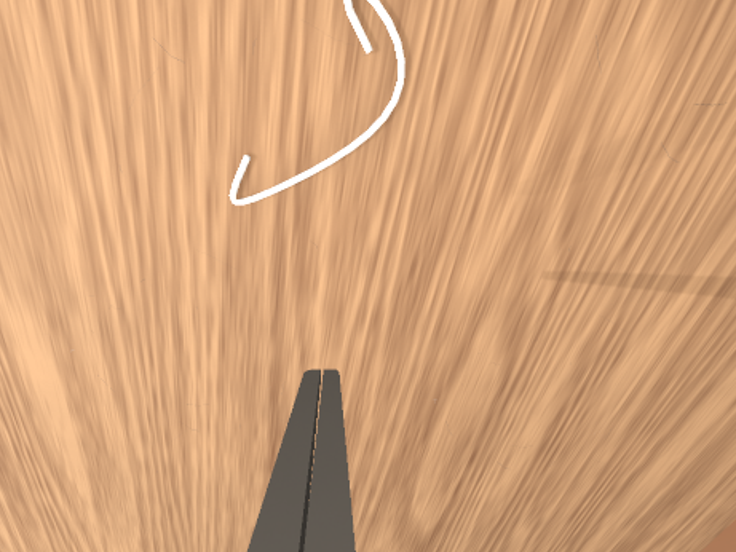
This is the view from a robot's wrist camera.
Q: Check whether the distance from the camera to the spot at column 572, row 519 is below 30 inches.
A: Yep
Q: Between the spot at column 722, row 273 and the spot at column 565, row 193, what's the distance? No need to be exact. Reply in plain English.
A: Best guess: 4 inches.
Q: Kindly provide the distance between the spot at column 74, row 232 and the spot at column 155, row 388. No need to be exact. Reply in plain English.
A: My estimate is 4 inches.
